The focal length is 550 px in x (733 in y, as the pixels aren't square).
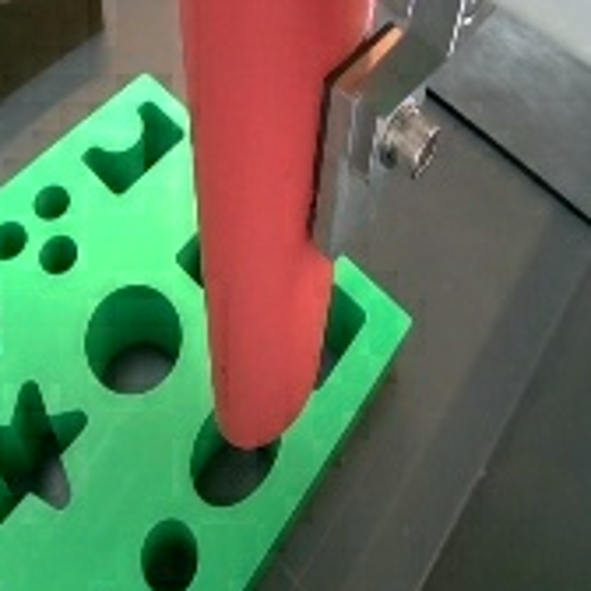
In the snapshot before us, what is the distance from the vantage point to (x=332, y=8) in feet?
0.345

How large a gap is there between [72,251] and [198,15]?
0.250m

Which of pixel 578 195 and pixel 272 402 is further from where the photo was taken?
pixel 578 195

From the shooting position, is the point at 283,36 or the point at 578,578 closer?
the point at 283,36

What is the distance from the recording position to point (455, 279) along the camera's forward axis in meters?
0.413

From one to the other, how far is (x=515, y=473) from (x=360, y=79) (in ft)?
0.849

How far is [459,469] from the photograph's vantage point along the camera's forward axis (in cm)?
35.0

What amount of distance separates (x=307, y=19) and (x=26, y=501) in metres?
0.228

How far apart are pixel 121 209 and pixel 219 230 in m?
0.212

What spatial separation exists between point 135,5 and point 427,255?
1.036ft

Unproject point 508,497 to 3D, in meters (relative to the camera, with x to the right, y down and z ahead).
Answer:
(0.114, 0.082, 0.311)

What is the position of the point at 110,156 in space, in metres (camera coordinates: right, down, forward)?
(-0.123, -0.069, 0.355)

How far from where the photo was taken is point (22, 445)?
11.19 inches

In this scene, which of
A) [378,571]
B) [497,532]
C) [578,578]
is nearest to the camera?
[578,578]

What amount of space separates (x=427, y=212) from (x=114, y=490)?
285mm

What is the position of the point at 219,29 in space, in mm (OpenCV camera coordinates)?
(-15, -39, 105)

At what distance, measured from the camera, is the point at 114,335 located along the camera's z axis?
1.084ft

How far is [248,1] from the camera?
0.328 feet

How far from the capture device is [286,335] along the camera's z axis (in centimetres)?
17.0

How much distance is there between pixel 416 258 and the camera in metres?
0.417

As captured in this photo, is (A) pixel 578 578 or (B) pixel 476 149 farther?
(B) pixel 476 149

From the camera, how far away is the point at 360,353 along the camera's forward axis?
0.316 meters

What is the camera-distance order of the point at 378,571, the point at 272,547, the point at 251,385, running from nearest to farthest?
1. the point at 251,385
2. the point at 272,547
3. the point at 378,571
